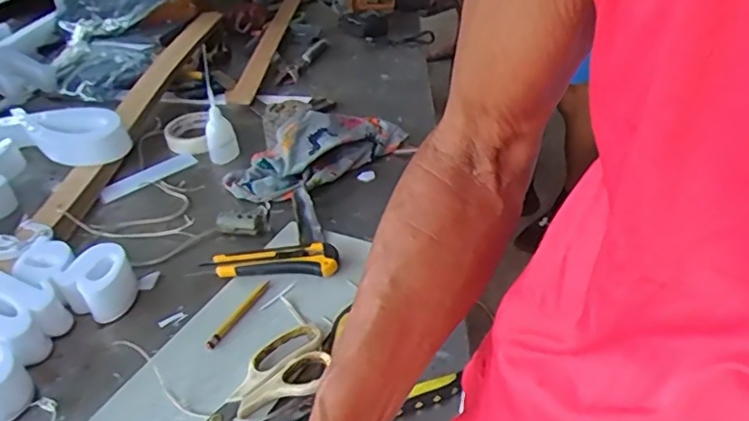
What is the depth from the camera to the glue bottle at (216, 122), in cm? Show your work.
Edges: (203, 44), (227, 163)
Real size parallel to the image plane ~ 16.8 cm
Size in pixels = sqrt((227 - 203)**2 + (163 - 44)**2) = 121 px
Focal length ~ 600 px
Depth = focal length * real size / size in pixels = 600 * 16.8 / 121 = 83.3 cm
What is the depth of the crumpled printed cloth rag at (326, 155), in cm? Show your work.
Edges: (235, 197), (389, 121)
Real size parallel to the image plane ~ 23.2 cm
Size in pixels = sqrt((389 - 235)**2 + (197 - 121)**2) = 172 px
Depth = focal length * real size / size in pixels = 600 * 23.2 / 172 = 80.9 cm
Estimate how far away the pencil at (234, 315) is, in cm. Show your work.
Edges: (268, 281), (207, 348)
Real size parallel to the image plane ~ 9.1 cm
Size in pixels = sqrt((268 - 207)**2 + (348 - 281)**2) = 91 px
Depth = focal length * real size / size in pixels = 600 * 9.1 / 91 = 60.0 cm
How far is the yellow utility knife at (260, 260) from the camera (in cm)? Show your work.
Edges: (199, 264), (339, 263)
Real size parallel to the image plane ~ 15.1 cm
Size in pixels = sqrt((339 - 199)**2 + (264 - 263)**2) = 140 px
Depth = focal length * real size / size in pixels = 600 * 15.1 / 140 = 64.7 cm
